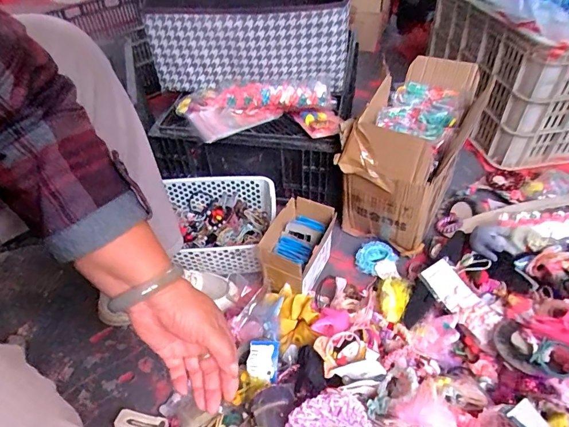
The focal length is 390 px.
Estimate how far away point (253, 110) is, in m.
0.756
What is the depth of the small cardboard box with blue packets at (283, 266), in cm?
69.8
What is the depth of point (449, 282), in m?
0.657
